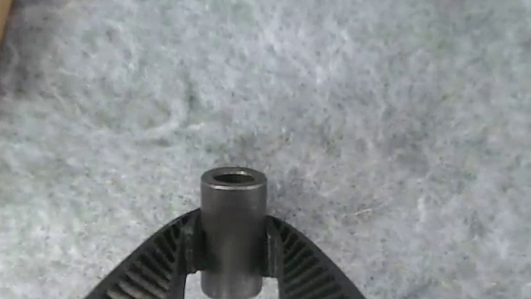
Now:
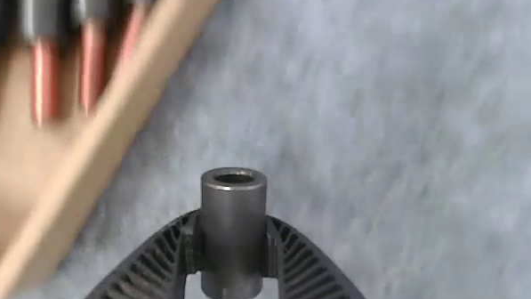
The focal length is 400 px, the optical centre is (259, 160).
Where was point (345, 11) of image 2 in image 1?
out of view
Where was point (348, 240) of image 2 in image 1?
[322, 51]
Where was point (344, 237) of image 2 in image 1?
[317, 47]
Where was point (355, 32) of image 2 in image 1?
out of view
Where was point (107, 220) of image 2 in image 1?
[15, 53]
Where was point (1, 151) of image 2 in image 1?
out of view
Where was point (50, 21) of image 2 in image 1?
out of view
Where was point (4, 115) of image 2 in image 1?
out of view
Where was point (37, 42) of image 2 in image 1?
out of view
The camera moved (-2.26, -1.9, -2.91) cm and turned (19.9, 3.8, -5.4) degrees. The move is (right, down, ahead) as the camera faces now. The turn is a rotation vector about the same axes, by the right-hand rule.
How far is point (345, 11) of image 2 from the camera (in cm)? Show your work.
Same point in image 1: out of view, so can't triangulate
Estimated depth ≈ 17.3 cm
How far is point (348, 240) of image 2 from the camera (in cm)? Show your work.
Same point in image 1: (322, 51)
Lens distortion: small
Without the rotation = (322, 51) rotated by (-19.9, -3.8, 5.4) degrees = (297, 198)
Shift in x = 297 - 348 = -51 px
Pixels from centre = 297 - 259 = 38 px
Depth = (focal length · move right - pixels from centre · move ahead) / shift = (400 · (-2.26) - 38 · (-2.91)) / (-51) = (-904 - (-110.58)) / (-51) = -793.42 / (-51) = 15.6 cm
